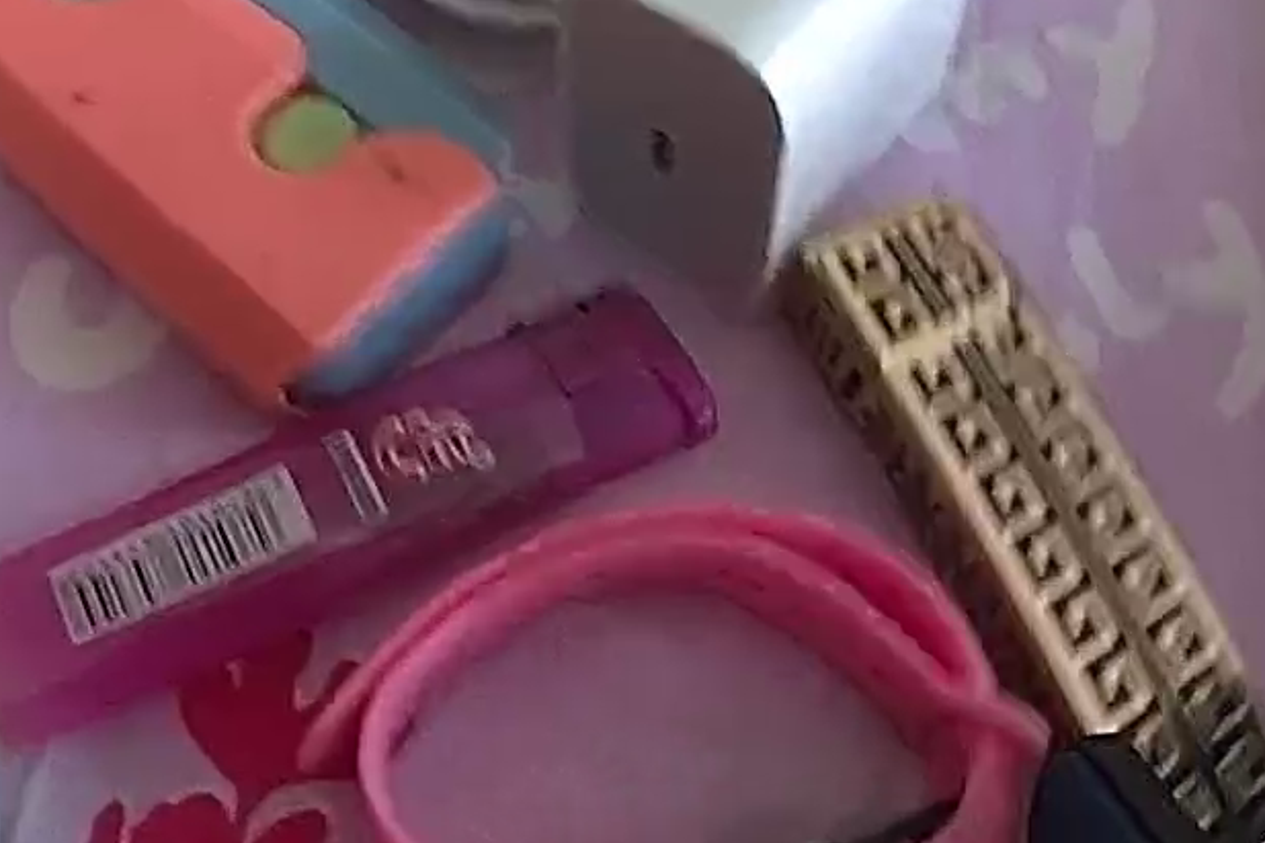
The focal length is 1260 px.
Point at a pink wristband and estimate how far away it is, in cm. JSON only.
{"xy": [691, 782], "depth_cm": 11.9}
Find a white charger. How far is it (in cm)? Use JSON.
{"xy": [780, 42], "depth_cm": 10.8}
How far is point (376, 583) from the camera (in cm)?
12.3
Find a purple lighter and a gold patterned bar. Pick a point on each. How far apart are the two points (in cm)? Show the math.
Purple lighter: pixel (337, 509), depth: about 12.1 cm
Gold patterned bar: pixel (1054, 509), depth: about 11.7 cm
Offset in the image plane: about 7.1 cm
Depth offset = 12.1 - 11.7 = 0.4 cm
Total distance = sqrt(offset in the image plane^2 + depth offset^2) = sqrt(7.1^2 + 0.4^2) = 7.1 cm
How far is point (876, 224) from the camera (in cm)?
13.0
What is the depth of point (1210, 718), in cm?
10.8
